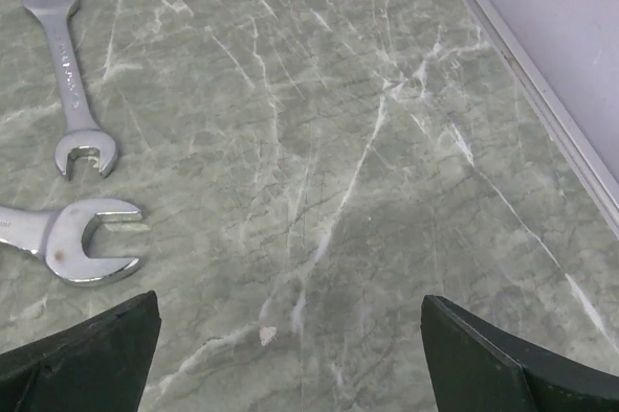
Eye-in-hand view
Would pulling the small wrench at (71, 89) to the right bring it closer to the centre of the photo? yes
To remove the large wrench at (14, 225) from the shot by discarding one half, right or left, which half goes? left
